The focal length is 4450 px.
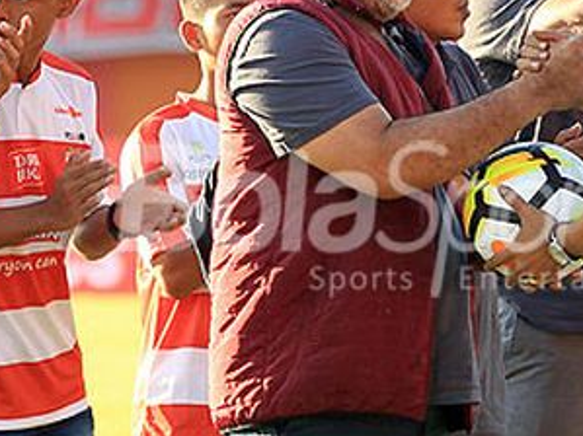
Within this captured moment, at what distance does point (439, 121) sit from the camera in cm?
1070

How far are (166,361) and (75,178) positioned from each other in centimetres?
114

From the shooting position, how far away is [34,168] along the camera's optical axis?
1345cm

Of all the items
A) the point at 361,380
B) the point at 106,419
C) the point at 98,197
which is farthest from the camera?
the point at 106,419

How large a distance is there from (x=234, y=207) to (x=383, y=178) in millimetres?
486

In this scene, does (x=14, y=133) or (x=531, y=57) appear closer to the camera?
(x=531, y=57)

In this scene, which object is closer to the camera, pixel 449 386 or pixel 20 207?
pixel 449 386

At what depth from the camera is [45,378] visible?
42.9ft

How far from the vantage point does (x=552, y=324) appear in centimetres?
1364

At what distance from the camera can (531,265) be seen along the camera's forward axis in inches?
454

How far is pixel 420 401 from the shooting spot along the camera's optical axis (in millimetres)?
10684

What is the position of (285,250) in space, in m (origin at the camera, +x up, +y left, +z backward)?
(-0.08, 0.01, -10.68)

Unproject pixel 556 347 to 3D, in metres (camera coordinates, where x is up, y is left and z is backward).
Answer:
(-0.40, -0.81, -13.63)

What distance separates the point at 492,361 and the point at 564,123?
120cm

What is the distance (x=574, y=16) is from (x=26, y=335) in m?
1.87

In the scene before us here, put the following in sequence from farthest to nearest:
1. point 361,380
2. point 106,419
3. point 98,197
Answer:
point 106,419, point 98,197, point 361,380

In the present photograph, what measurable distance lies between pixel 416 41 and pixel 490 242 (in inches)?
25.7

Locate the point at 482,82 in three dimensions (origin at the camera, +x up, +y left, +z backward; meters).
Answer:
(0.40, -0.56, -13.08)

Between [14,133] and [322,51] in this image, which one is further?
[14,133]

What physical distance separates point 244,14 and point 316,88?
1.85ft

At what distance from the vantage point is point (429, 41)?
39.8 feet

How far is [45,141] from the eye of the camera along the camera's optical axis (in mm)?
13555

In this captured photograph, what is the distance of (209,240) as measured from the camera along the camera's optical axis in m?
12.2
